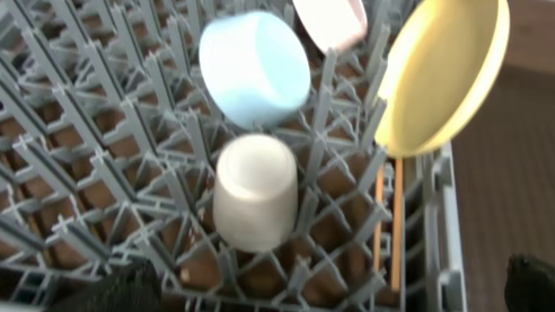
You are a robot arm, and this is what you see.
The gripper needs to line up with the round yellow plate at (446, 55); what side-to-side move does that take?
4.6 inches right.
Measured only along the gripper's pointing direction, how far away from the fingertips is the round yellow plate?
11.6 inches.
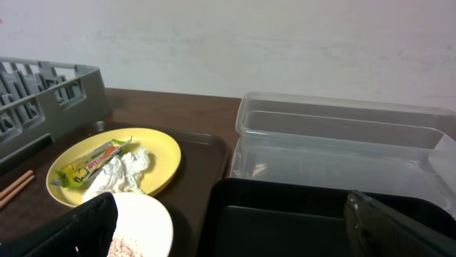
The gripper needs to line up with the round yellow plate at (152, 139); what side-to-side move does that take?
5.2 inches left.
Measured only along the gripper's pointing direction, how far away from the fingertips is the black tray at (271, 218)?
5.6 inches.
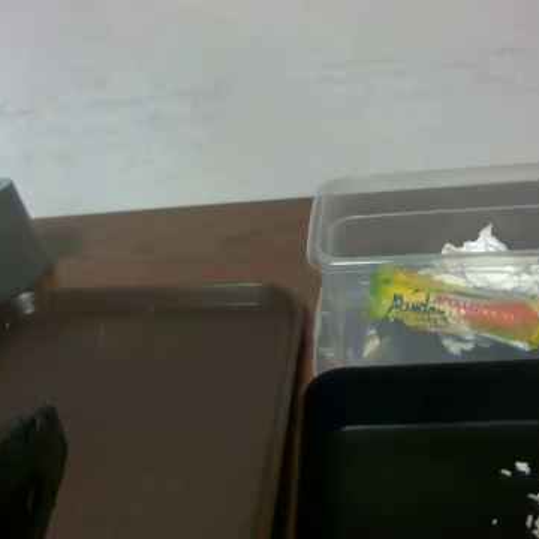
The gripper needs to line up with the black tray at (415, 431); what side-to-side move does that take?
2.8 inches right.
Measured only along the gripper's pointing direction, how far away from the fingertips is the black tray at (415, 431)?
5.9 inches.
